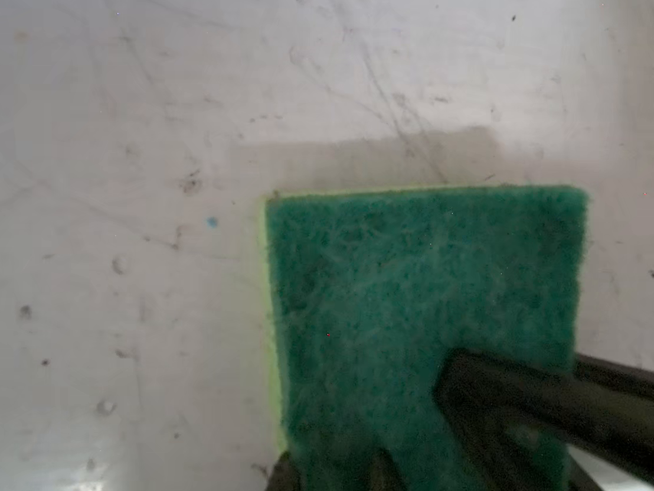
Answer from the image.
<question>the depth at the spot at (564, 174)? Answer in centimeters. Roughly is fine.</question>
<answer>11</answer>
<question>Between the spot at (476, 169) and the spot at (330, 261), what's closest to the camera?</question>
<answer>spot at (330, 261)</answer>
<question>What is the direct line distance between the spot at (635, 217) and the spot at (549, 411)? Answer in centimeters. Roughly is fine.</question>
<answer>8</answer>
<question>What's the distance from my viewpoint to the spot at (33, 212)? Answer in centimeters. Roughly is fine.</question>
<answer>8</answer>
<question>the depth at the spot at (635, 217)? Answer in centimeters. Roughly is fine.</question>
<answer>12</answer>
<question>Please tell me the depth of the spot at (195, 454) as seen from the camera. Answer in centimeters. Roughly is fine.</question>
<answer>9</answer>
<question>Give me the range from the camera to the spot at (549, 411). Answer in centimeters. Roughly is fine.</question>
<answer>8</answer>
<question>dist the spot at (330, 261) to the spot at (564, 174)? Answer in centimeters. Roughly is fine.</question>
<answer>8</answer>
